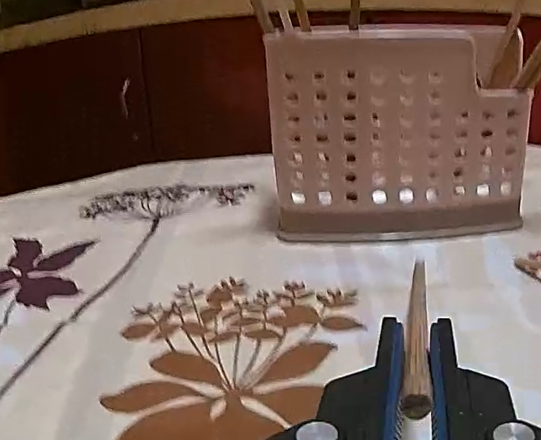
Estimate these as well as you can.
Comparing point (254, 264) and point (188, 231), the more distant object is point (188, 231).
Point (268, 426) and point (254, 264) sit about 5.9 in from each other.
Of point (403, 289) and point (268, 426), the lower depth value goes to point (268, 426).
